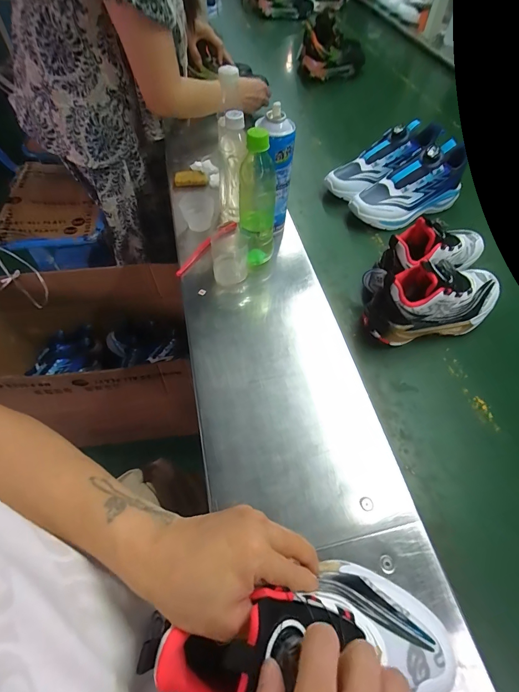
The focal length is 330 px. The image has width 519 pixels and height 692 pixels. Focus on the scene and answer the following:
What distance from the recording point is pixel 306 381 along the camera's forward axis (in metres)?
0.479

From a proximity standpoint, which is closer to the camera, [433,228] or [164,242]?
[433,228]

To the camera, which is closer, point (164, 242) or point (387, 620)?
point (387, 620)

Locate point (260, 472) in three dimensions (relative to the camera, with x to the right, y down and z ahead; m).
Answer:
(0.001, 0.156, 0.410)

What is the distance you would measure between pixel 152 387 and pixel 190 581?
63.5cm

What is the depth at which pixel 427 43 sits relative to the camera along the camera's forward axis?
1327 millimetres

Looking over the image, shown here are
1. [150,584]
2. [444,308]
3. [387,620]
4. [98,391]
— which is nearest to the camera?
[150,584]

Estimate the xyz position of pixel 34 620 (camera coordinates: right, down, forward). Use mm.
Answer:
(-140, 170, 207)

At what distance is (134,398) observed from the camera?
2.815ft

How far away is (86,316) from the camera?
1.070 meters

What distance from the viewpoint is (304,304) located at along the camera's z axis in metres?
0.559

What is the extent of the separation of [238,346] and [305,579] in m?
0.313

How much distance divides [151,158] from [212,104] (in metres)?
0.205

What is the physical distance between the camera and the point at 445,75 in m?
1.336

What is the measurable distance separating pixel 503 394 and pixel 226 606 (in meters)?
0.508

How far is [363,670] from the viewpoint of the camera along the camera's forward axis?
20.1cm

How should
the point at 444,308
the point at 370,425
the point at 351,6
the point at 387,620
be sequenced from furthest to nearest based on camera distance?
the point at 351,6, the point at 444,308, the point at 370,425, the point at 387,620

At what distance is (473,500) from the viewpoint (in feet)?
1.372

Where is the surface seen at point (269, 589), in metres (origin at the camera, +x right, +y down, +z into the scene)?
(0.008, 0.191, 0.261)

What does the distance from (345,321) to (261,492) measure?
31.4 cm

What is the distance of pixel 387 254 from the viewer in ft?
1.795

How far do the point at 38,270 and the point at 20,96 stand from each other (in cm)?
39.3
